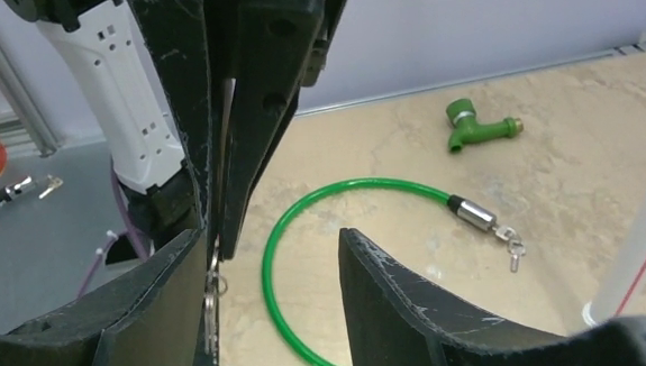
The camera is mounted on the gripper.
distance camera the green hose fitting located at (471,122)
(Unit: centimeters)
Somewhere near 69.4 cm.

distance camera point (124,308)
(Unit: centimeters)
Somewhere near 8.0 cm.

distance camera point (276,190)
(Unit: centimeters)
Somewhere near 68.4 cm.

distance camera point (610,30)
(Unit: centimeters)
Somewhere near 85.6 cm.

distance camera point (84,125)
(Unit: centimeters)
Somewhere near 79.6 cm.

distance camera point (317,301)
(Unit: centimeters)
Somewhere near 55.5 cm.

